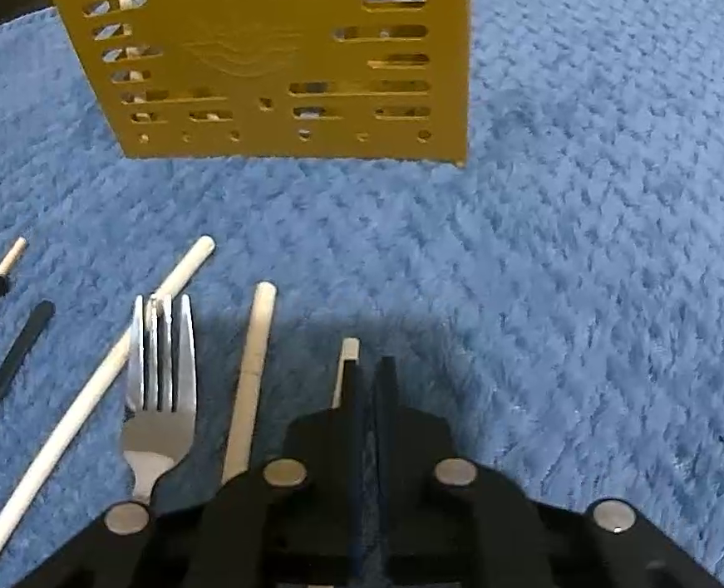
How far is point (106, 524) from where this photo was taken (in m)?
0.065

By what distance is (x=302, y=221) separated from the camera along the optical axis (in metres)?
0.175

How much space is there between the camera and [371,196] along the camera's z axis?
0.584 feet

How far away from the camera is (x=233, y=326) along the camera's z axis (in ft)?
0.506

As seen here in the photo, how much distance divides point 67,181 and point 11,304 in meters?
0.067

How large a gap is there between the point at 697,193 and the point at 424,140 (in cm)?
10.9

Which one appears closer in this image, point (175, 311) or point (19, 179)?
point (175, 311)

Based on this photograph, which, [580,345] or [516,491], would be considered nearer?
[516,491]

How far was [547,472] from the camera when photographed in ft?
0.395

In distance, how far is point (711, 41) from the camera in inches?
8.78

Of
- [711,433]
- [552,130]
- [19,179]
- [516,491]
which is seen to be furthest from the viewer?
[19,179]

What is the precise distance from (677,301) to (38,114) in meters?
0.329

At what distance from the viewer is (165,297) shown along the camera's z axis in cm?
15.6

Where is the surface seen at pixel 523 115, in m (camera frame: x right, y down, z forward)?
(0.067, -0.073, 0.196)

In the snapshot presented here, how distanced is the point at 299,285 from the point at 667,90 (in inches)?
7.63

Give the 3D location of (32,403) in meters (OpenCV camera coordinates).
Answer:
(-0.110, 0.040, 0.144)

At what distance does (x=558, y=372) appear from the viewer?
0.135 metres
